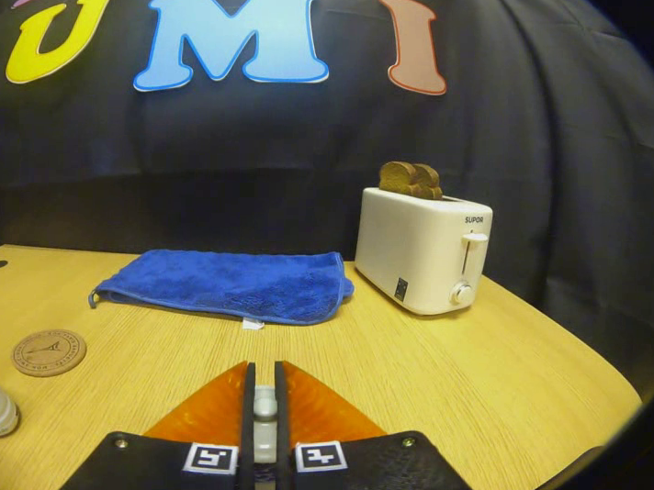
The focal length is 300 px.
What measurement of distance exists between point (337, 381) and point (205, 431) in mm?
193

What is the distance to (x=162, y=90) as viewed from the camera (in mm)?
431

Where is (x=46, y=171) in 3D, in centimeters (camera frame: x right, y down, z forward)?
(-59.6, -19.0, 40.0)

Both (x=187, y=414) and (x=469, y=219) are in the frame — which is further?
(x=469, y=219)

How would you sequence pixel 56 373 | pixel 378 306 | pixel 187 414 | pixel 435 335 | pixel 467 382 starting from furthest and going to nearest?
pixel 378 306
pixel 435 335
pixel 467 382
pixel 56 373
pixel 187 414

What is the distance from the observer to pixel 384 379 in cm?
25.5

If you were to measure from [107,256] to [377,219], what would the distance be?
1.812ft

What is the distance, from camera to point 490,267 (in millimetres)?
646

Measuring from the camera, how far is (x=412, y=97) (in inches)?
22.79

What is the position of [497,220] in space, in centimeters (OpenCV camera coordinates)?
(42.6, -6.3, 63.3)

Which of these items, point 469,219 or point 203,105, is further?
point 203,105

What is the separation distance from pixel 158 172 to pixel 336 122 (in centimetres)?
37.4

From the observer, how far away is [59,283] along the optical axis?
336 millimetres

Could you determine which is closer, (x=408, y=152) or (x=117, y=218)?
(x=117, y=218)

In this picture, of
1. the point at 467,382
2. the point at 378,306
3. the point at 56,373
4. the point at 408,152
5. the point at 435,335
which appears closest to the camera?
the point at 56,373

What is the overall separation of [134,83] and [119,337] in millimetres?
535

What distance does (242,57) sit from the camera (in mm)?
454

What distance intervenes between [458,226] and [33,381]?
51.1cm

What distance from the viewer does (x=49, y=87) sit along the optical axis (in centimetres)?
32.9

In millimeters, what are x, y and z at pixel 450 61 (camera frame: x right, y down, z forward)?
(364, -525, 578)

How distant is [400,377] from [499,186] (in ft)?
1.935

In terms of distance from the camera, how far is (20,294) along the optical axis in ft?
0.881

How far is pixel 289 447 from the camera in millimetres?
75
